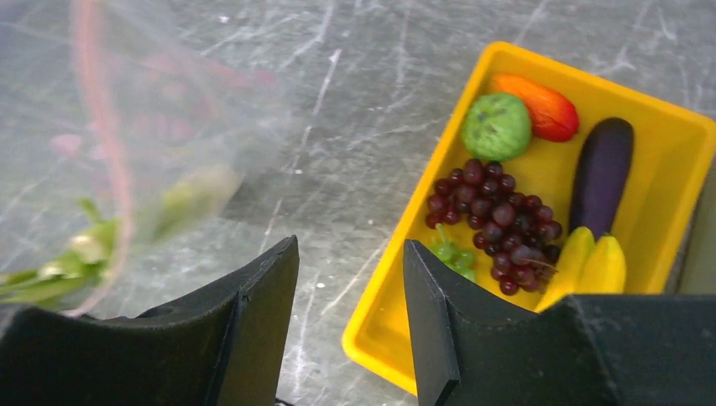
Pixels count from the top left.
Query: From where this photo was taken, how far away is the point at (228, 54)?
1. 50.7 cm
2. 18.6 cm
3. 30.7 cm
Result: 1. 50.7 cm
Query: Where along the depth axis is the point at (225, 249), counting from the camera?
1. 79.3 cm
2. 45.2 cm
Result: 2. 45.2 cm
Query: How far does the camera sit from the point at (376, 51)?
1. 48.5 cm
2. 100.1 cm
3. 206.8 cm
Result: 1. 48.5 cm
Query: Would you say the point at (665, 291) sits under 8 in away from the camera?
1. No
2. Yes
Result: 1. No
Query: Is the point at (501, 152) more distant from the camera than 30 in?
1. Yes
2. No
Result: 2. No
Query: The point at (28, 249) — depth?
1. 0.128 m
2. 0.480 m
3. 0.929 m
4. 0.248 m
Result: 2. 0.480 m
